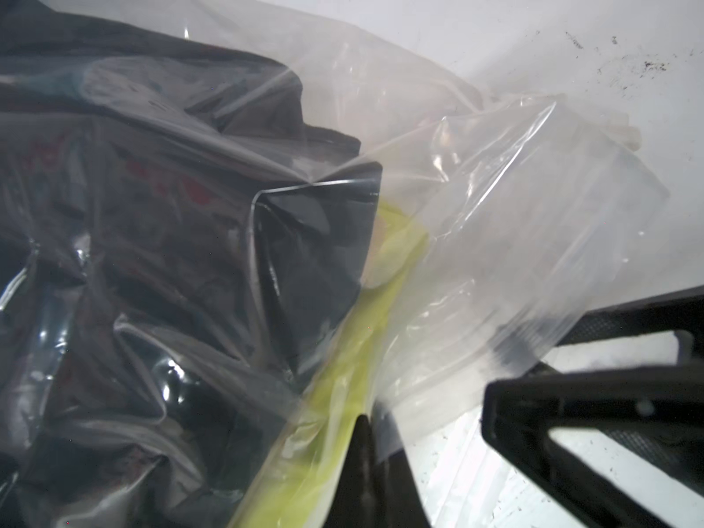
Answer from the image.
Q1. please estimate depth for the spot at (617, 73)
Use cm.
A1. 23.4 cm

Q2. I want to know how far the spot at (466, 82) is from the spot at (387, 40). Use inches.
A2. 3.3 in

